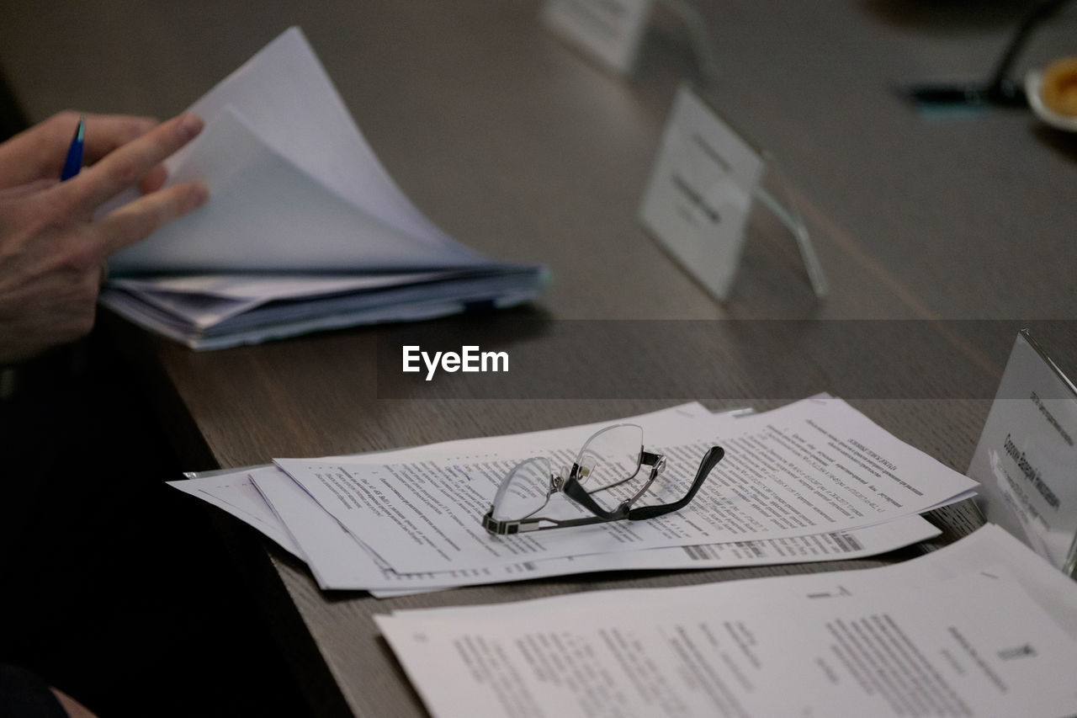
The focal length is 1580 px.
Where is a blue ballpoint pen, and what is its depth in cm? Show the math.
Location: (74, 152)
Edge pixels: (67, 179), (84, 115)
Size in pixels = √((84 - 67)² + (179 - 115)²) = 66 px
Physical size ≈ 3.6 cm
Distance from the camera = focal length × physical size / size in pixels = 1580 × 3.6 / 66 = 86.2 cm
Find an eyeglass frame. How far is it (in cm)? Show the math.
Location: (592, 505)
Edge pixels: (483, 524), (724, 455)
Size in pixels = √((724 - 483)² + (524 - 455)²) = 251 px
Physical size ≈ 11.2 cm
Distance from the camera = focal length × physical size / size in pixels = 1580 × 11.2 / 251 = 70.5 cm
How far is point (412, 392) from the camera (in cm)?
82.9
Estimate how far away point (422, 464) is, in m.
0.749
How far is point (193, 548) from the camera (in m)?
1.143
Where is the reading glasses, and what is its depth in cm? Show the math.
Location: (591, 484)
Edge pixels: (483, 517), (724, 454)
Size in pixels = √((724 - 483)² + (517 - 454)²) = 249 px
Physical size ≈ 11.5 cm
Distance from the camera = focal length × physical size / size in pixels = 1580 × 11.5 / 249 = 73.0 cm
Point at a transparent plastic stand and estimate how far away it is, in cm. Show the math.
Location: (715, 195)
Edge pixels: (670, 111), (816, 296)
Size in pixels = √((816 - 670)² + (296 - 111)²) = 236 px
Physical size ≈ 14.6 cm
Distance from the camera = focal length × physical size / size in pixels = 1580 × 14.6 / 236 = 97.7 cm
